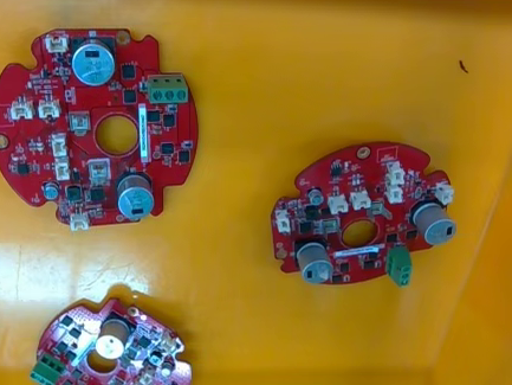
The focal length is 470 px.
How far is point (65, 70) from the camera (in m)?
0.20
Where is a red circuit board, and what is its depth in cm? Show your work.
Location: (367, 171)
Edge pixels: (274, 255), (442, 171)
Apparent size = √((442 - 274)² + (255 - 171)²) = 188 px
Real size ≈ 9.3 cm
Depth = focal length × real size / apparent size = 470 × 9.3 / 188 = 23.2 cm
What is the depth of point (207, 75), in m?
0.21
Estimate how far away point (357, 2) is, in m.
0.20
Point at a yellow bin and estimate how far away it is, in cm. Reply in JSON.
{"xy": [292, 5], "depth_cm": 19.9}
